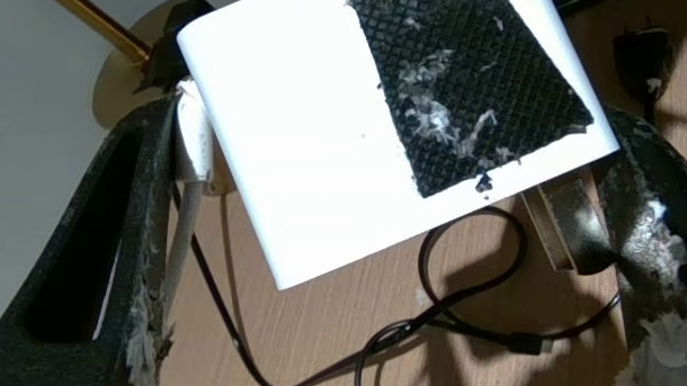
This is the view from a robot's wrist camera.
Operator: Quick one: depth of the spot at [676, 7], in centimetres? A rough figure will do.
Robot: roughly 44 cm
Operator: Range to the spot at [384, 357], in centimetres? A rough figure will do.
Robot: roughly 44 cm
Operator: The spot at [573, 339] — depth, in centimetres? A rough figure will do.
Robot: roughly 38 cm
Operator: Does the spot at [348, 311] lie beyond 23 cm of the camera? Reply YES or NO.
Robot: YES
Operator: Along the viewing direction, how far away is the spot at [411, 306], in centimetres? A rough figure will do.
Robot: roughly 45 cm
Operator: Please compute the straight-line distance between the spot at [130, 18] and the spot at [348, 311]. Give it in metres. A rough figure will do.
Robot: roughly 0.33 m
